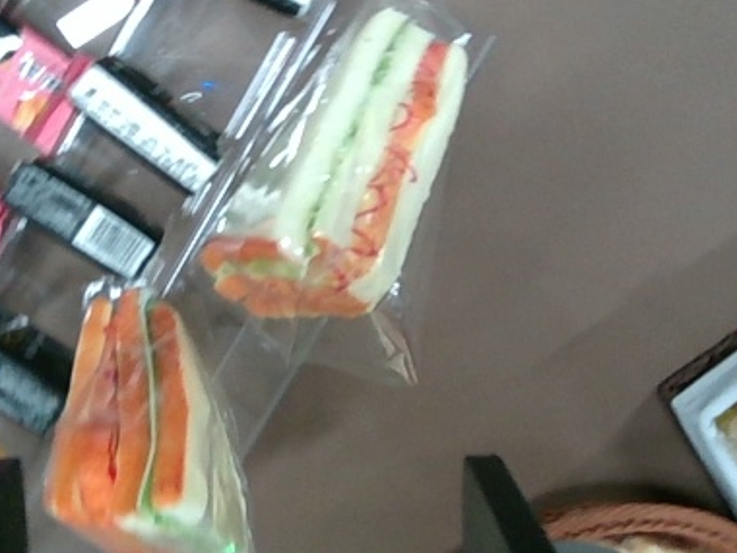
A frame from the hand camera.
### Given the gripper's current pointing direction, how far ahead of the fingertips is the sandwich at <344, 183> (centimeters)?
Roughly 11.1cm.

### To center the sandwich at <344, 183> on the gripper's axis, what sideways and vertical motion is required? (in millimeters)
Right 25mm, then up 48mm.

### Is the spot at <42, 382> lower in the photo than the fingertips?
No.

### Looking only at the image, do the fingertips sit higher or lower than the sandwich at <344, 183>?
Lower.

